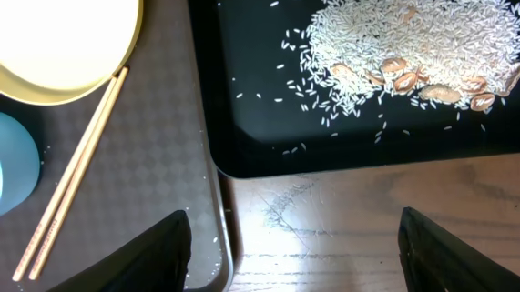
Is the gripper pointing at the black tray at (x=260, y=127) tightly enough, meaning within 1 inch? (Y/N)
N

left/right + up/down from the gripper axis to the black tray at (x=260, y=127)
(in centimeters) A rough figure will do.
left 3 centimeters / down 4 centimeters

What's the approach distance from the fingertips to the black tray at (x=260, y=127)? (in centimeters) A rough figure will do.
17 centimeters

